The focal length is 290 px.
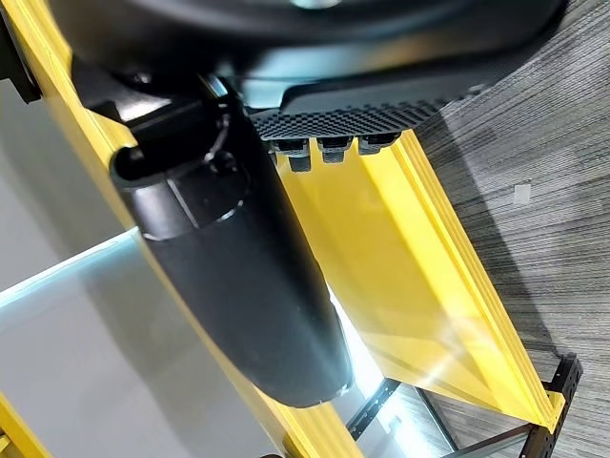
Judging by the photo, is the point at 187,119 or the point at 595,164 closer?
the point at 187,119

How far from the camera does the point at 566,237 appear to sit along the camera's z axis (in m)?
0.586

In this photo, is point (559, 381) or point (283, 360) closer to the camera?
point (283, 360)

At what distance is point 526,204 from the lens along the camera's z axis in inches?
24.17

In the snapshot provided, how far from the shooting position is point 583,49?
0.449 m

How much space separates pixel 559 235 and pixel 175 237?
76.6 centimetres

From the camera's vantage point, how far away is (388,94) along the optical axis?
0.198 ft

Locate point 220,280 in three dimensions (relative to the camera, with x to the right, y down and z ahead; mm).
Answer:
(-20, 10, 67)

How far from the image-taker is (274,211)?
68 mm

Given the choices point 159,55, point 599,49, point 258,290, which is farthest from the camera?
point 599,49

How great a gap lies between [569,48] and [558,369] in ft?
2.196

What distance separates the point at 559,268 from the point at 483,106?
38.4 cm

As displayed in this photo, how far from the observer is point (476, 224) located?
2.337 ft

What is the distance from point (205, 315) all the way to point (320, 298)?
3.3cm

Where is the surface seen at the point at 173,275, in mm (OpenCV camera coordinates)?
(-32, 9, 69)

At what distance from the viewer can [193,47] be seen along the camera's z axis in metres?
0.046

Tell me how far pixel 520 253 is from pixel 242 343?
2.565 feet

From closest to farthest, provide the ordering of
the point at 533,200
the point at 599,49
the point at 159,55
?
the point at 159,55 < the point at 599,49 < the point at 533,200

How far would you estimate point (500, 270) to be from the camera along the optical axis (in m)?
0.717

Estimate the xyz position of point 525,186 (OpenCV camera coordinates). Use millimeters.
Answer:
(457, -104, 600)

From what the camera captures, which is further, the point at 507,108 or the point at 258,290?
the point at 507,108

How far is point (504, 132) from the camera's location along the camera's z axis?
0.583 meters

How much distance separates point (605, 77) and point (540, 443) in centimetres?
65.7
